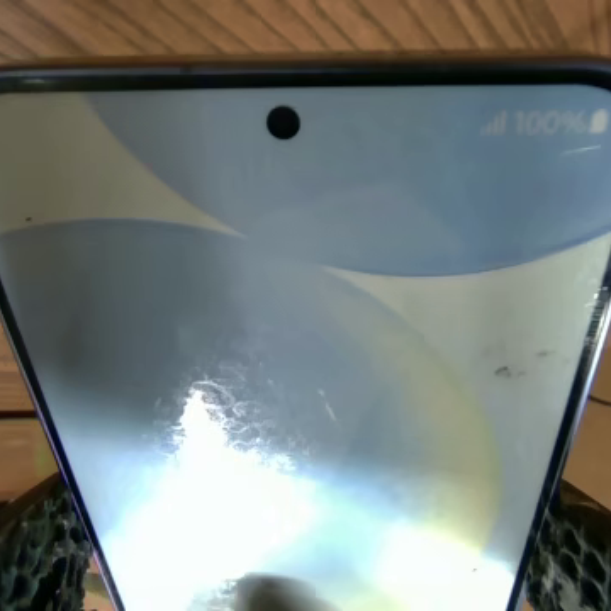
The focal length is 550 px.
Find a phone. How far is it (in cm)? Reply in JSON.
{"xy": [302, 245], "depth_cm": 6.3}
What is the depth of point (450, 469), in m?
0.080
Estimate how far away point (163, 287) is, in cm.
6.7
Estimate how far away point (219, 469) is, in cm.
8.2
